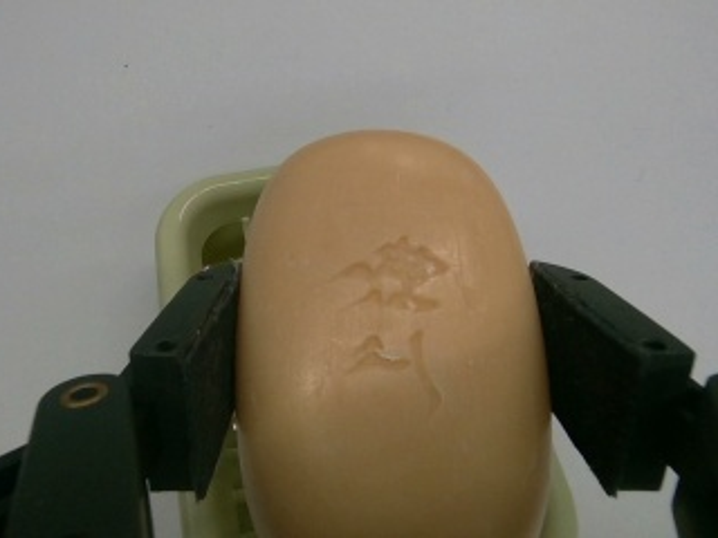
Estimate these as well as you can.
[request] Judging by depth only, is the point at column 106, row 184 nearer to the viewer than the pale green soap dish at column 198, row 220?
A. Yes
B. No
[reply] B
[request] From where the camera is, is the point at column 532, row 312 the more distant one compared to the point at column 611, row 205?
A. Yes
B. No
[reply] B
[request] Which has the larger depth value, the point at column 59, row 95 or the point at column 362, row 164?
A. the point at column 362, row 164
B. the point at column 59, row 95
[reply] B
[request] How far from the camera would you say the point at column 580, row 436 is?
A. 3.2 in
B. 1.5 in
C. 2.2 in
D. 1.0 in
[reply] A
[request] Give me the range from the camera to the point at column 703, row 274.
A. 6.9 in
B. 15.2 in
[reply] A
